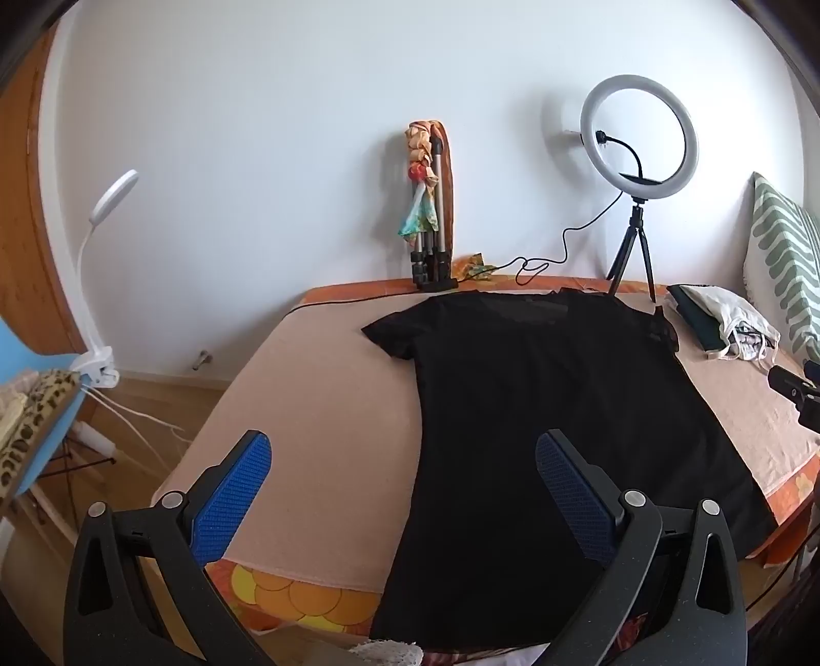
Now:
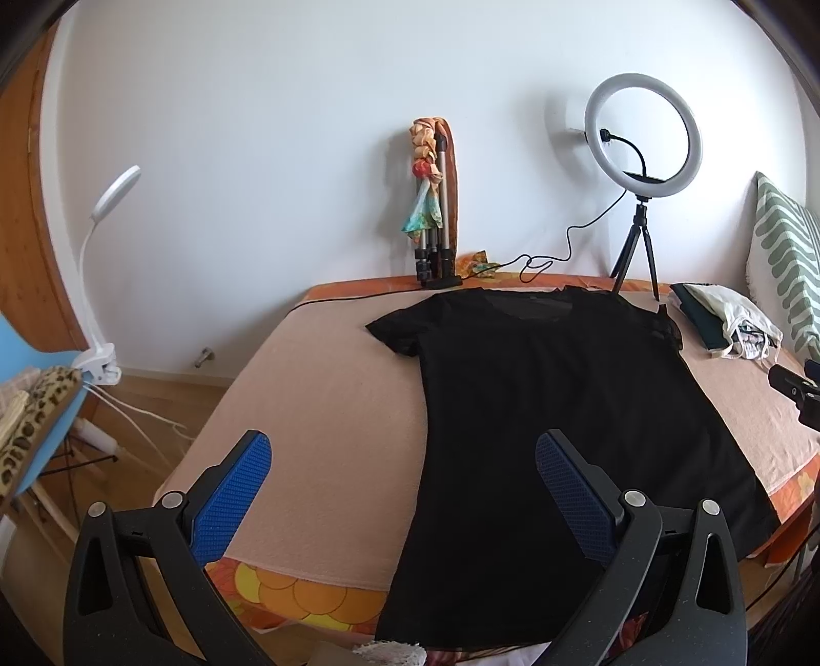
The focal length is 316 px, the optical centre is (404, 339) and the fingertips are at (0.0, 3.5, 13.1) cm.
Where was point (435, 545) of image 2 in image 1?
[429, 548]
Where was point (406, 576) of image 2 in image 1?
[400, 577]
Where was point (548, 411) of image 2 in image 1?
[544, 413]
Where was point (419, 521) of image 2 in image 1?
[414, 523]
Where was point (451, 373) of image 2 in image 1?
[445, 376]
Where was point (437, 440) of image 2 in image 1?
[432, 443]
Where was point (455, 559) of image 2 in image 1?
[448, 562]
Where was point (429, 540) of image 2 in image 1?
[423, 542]
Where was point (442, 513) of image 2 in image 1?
[436, 516]
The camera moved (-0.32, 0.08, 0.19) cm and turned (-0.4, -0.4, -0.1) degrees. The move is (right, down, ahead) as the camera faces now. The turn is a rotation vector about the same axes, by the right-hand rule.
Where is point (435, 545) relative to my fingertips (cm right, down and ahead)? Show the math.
Same point in image 1: (429, 548)
Lens distortion: too large to triangulate
Estimated depth ~ 20.8 cm
Right of the camera ~ 2.5 cm
Down from the camera ~ 16.2 cm
From the fingertips = (right, down, depth) - fingertips = (2.5, 16.2, 20.8) - (0.0, 3.5, 13.1) = (2.5, 12.7, 7.7) cm
Between the fingers? no
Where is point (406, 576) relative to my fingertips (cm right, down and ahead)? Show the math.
Same point in image 1: (400, 577)
Lens distortion: too large to triangulate
Estimated depth ~ 18.7 cm
Right of the camera ~ 0.1 cm
Down from the camera ~ 17.7 cm
From the fingertips = (right, down, depth) - fingertips = (0.1, 17.7, 18.7) - (0.0, 3.5, 13.1) = (0.1, 14.2, 5.6) cm
Between the fingers? no
